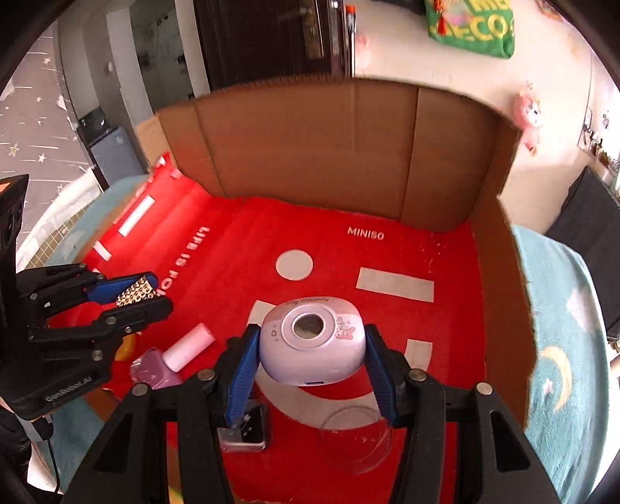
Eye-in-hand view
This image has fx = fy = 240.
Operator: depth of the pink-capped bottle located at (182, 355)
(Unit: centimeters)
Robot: roughly 14 cm
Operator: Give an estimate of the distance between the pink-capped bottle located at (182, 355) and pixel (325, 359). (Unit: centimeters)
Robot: roughly 11 cm
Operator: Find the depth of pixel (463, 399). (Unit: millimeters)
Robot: roughly 61 mm
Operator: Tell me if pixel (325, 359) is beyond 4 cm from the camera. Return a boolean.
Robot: true
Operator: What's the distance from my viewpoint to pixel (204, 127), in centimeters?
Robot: roughly 20 cm
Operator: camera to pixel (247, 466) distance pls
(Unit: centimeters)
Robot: roughly 11 cm
